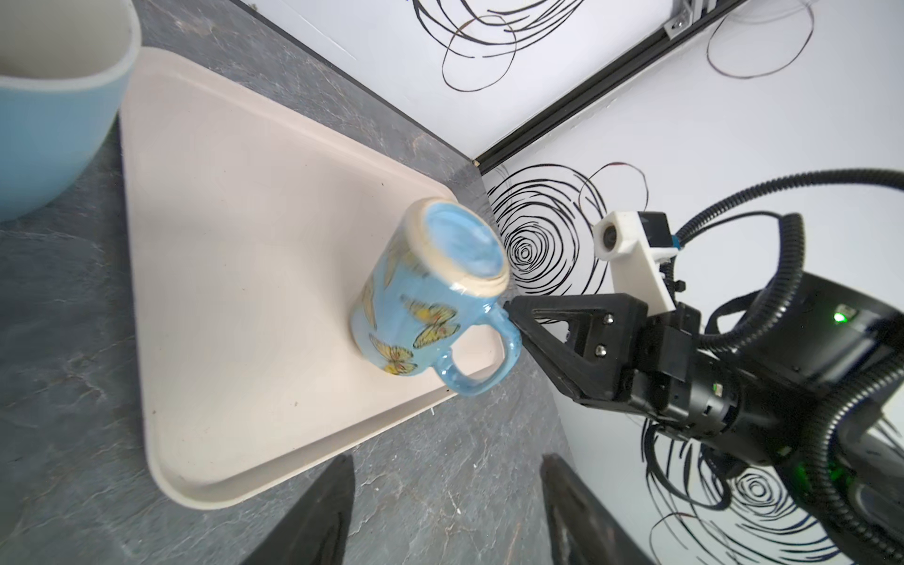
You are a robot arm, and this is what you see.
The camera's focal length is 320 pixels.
The fingertips will meet the beige tray at (x=265, y=206) after a gripper-frame move of 138 millimeters left, 31 millimeters up and 183 millimeters forward.
In the gripper frame, the vertical correction needed to align with the mug at (x=438, y=281) is 8 millimeters up.
Relative to the end effector, the handle at (x=510, y=338) falls on the right.
Moving straight along its axis, the tool tip reaches the level of the mug at (x=438, y=281) after 106 millimeters.
In the left-right direction, the mug at (x=438, y=281) is displaced from the claw by 4 millimeters left.
